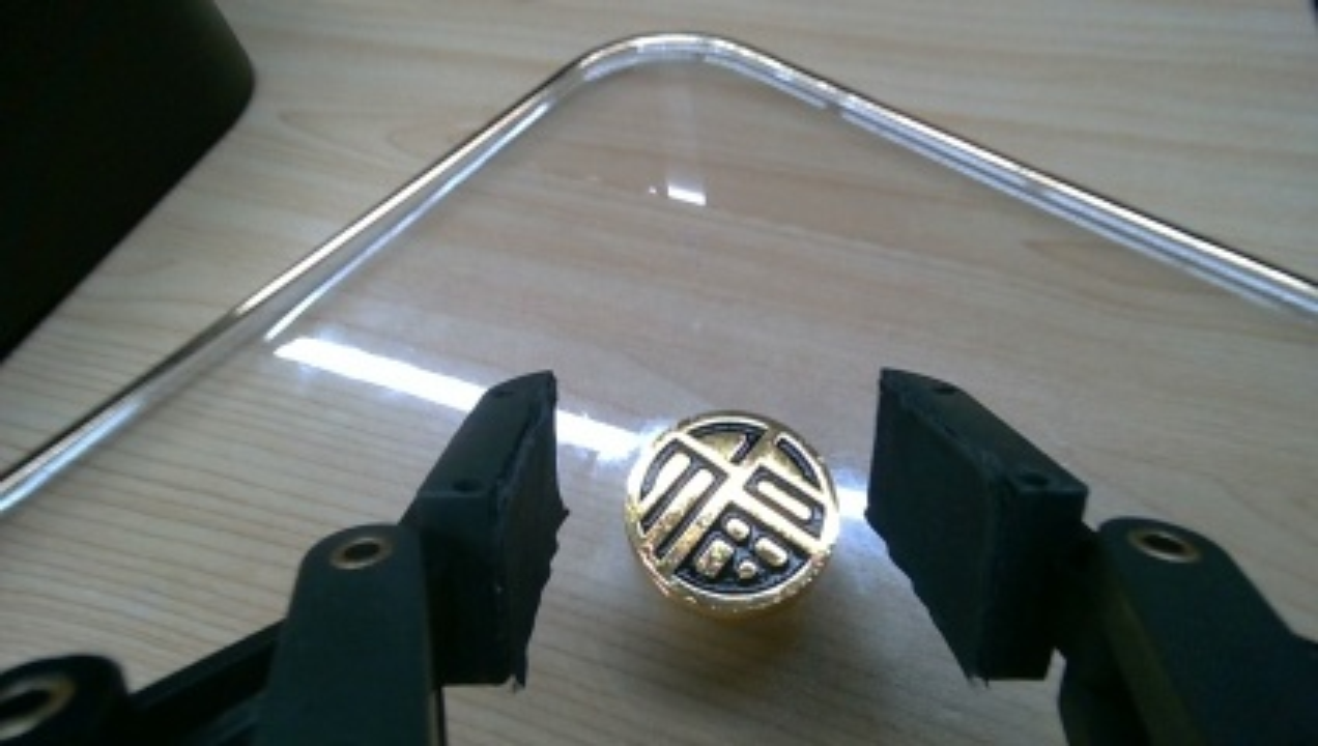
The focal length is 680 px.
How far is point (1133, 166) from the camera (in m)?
0.178
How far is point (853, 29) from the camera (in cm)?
21.7
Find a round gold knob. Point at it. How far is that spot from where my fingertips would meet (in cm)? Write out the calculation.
Where the fingertips would meet: at (710, 425), depth ≈ 11.2 cm
Round gold knob: at (728, 508), depth ≈ 9.4 cm
Forward = object depth - fingertip depth = 9.4 - 11.2 = -1.8 cm
Right of the fingertips ≈ 0.1 cm
Down from the fingertips ≈ 1.0 cm
Distance = sqrt(forward^2 + right^2 + down^2) = sqrt((-1.8)^2 + 0.1^2 + 1.0^2) = 2.1 cm
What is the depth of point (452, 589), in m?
0.069
